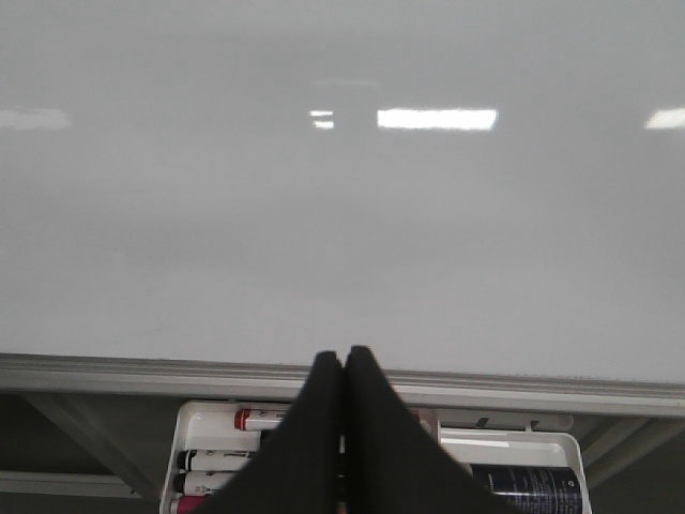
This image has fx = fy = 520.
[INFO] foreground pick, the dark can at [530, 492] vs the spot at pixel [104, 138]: the spot at pixel [104, 138]
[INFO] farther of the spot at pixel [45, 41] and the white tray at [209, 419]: the white tray at [209, 419]
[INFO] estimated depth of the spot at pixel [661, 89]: 23.0 cm
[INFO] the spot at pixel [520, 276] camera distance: 25.9 cm
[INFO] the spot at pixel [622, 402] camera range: 27.8 cm
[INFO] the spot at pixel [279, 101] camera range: 23.4 cm
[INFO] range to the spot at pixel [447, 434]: 44.8 cm
